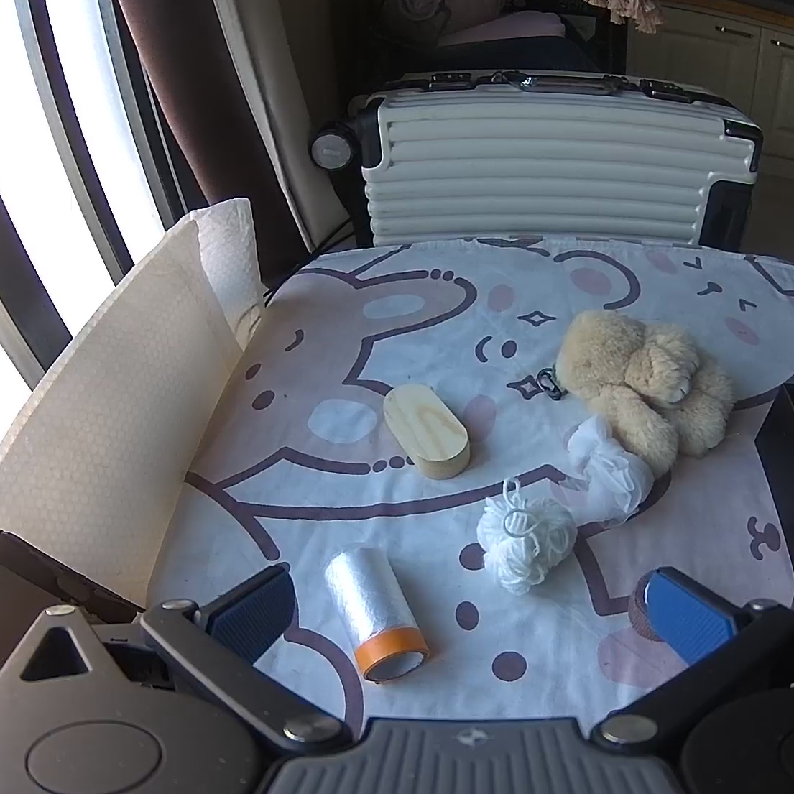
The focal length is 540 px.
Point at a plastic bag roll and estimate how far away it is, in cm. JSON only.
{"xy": [390, 647], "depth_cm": 29.5}
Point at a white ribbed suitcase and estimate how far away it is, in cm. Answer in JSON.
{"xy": [462, 154], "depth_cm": 54.9}
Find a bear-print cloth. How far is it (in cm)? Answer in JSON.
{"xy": [298, 475], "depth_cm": 43.0}
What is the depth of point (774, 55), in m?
0.964
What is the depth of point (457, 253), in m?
0.611
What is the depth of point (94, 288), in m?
0.457
